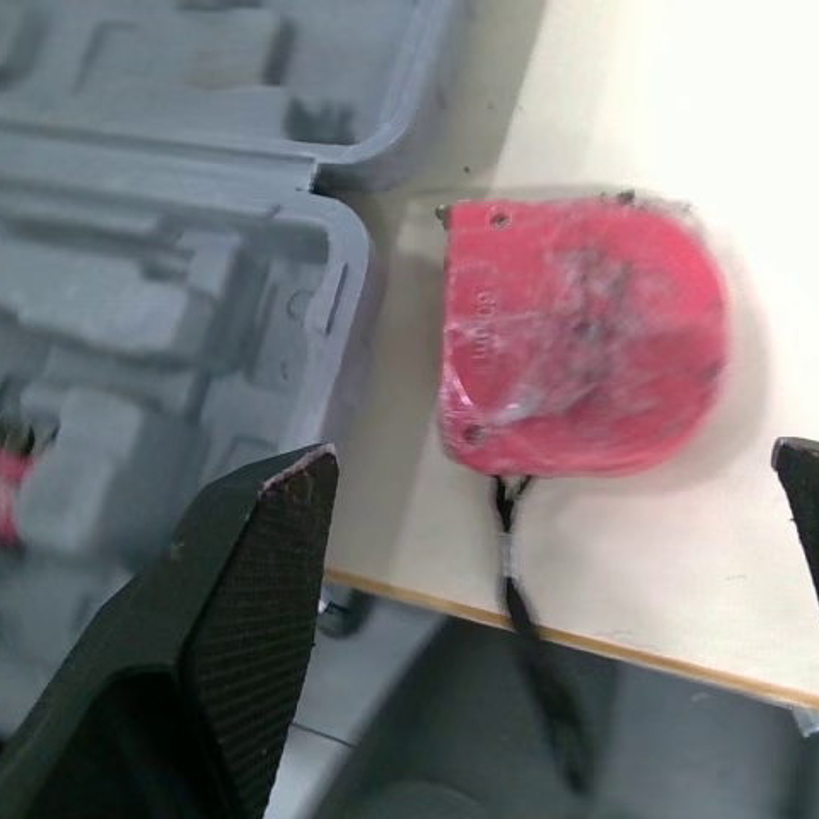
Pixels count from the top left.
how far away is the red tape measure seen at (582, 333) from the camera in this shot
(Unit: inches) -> 5.7 in
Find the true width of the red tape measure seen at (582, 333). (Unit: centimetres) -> 6.3 cm
